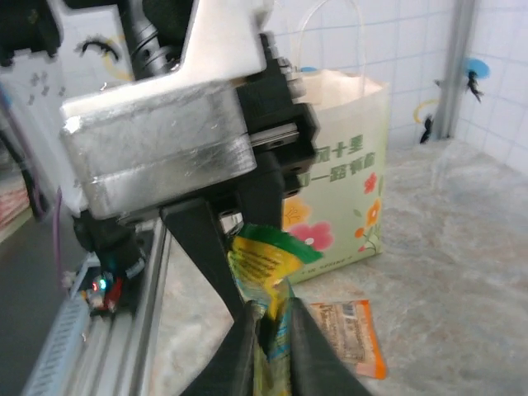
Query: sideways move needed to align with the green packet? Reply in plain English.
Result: 0.3cm left, roughly.
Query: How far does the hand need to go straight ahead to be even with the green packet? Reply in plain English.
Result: Estimated 2.5cm.
